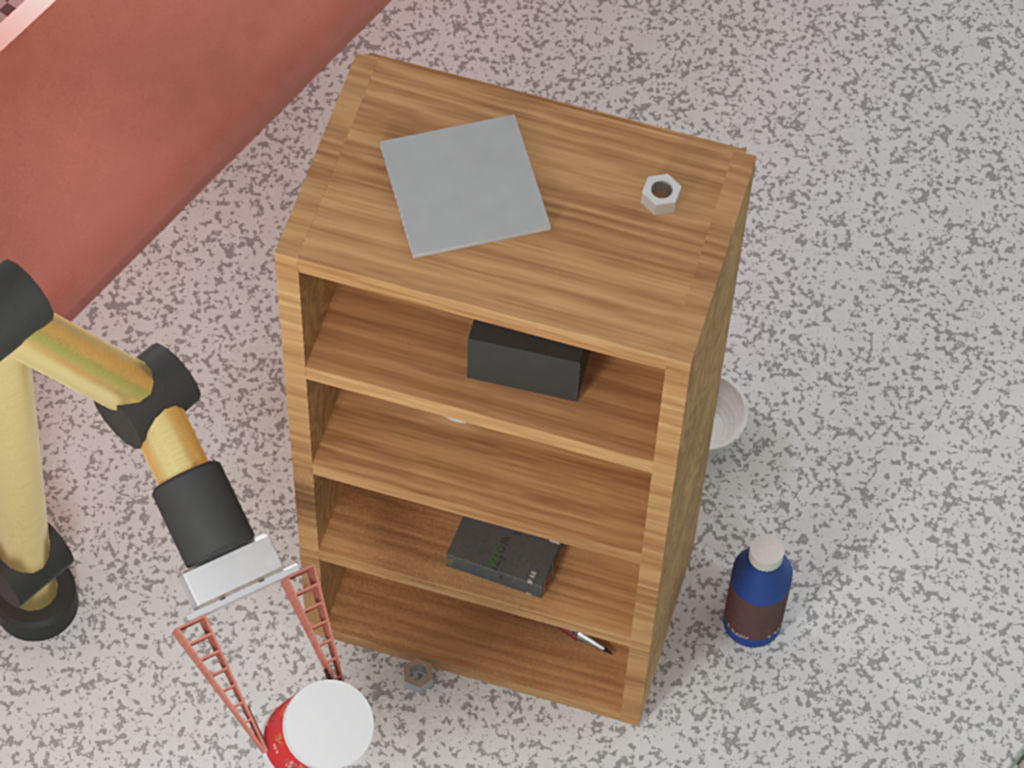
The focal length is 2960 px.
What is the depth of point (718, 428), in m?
2.818
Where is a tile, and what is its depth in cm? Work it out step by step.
Location: (464, 186)
Endpoints: (396, 199), (532, 171)
Span in pixels = √((532 - 396)² + (199 - 171)²) = 139 px
True span ≈ 10.4 cm
Distance = focal length · true span / span in pixels = 2960 · 10.4 / 139 = 221.5 cm
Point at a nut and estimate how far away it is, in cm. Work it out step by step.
Location: (664, 186)
Endpoints: (654, 214), (667, 174)
Span in pixels = √((667 - 654)² + (214 - 174)²) = 42 px
True span ≈ 3.2 cm
Distance = focal length · true span / span in pixels = 2960 · 3.2 / 42 = 225.5 cm
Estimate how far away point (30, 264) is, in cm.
278.0
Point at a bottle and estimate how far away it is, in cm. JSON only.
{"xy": [319, 727], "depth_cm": 222.5}
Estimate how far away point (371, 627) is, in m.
2.688
